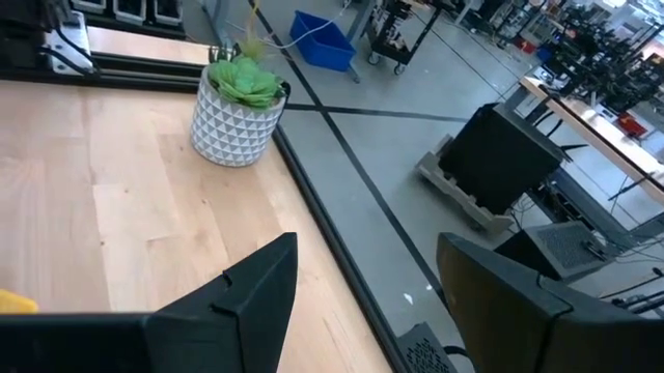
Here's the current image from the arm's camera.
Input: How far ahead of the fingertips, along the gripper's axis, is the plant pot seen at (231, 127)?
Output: 40.2cm.
